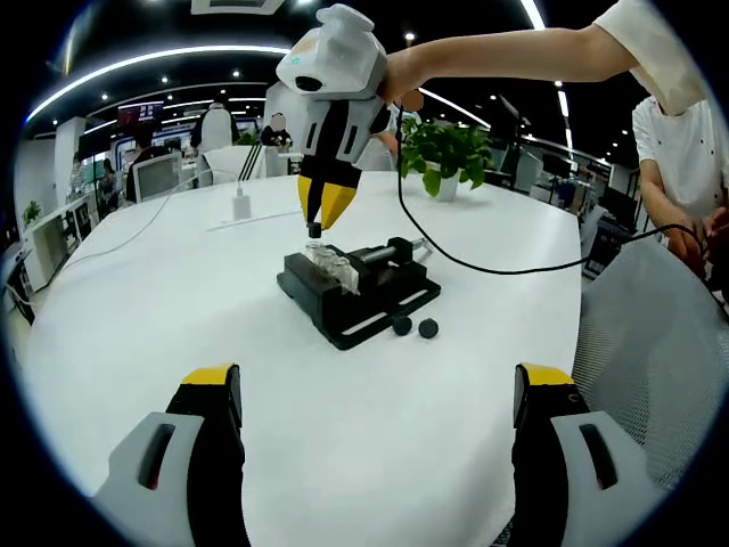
(1) Determine the distance from the spot at pixel (306, 94) to the spot at pixel (231, 238). (in inches)
Solution: 11.8 inches
(2) How far from the camera would you say the spot at pixel (326, 327) is? (in inches)
Solution: 8.0 inches
(3) How far off is the spot at pixel (439, 349) from whoever took this picture? (in inches)
Solution: 8.0 inches
